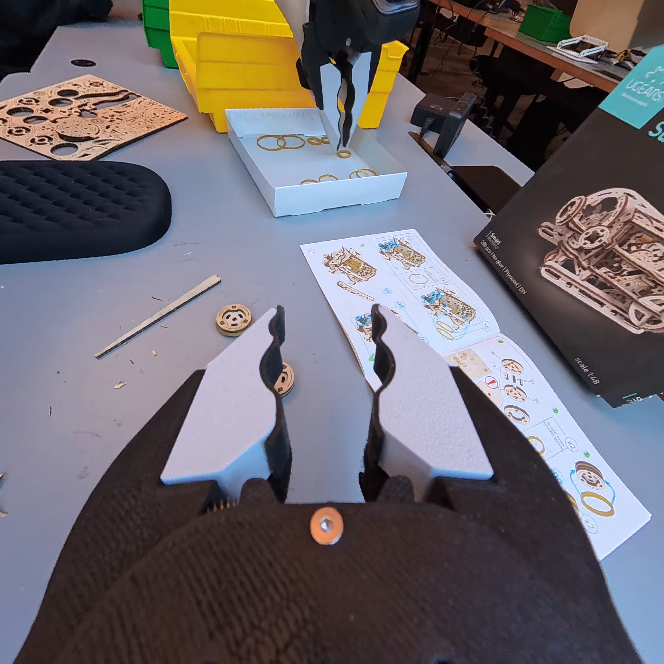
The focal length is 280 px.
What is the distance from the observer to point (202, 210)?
29.4cm

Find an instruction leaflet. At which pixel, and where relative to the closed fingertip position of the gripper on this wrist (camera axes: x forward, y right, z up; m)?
(449, 341), offset (0.086, 0.102, -0.021)

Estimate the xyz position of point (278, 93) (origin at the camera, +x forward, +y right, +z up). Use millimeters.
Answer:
(375, -72, 322)

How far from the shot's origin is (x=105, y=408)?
17.5 centimetres

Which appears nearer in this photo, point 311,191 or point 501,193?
point 311,191

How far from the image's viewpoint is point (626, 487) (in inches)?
7.62

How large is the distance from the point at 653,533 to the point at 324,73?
48.0 centimetres

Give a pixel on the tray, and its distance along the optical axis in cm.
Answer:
(338, 195), 31.7 cm

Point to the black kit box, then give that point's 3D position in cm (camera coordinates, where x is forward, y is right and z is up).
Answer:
[592, 251], at (22.2, 20.8, 6.4)

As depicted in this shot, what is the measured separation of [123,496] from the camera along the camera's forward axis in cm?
5.8

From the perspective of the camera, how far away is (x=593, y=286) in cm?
22.2

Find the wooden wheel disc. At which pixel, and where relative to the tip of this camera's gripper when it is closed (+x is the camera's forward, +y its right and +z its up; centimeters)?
(233, 320), offset (6.7, -7.6, -0.4)

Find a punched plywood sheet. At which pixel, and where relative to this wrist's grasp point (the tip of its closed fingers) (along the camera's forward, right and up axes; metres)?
(79, 114), offset (0.199, -0.318, 0.261)

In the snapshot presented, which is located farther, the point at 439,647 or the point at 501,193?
the point at 501,193

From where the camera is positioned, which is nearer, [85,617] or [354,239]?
[85,617]

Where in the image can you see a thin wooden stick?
(158, 316)

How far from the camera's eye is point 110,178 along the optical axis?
0.892 ft

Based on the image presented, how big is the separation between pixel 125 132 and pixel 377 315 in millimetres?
425

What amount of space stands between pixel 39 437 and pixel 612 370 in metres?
0.388

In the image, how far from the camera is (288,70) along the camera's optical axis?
0.359 meters

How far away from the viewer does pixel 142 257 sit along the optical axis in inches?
9.69

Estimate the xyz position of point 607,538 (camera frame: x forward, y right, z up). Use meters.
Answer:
(0.174, 0.172, -0.129)

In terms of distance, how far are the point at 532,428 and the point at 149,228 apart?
0.356m
